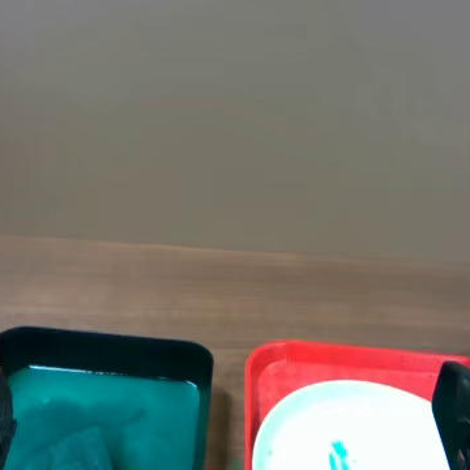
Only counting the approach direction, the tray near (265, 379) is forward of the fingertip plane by 21.9 cm.
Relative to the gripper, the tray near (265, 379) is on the right.
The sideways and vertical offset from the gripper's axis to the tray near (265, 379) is 3.8 cm right and 21.5 cm down.
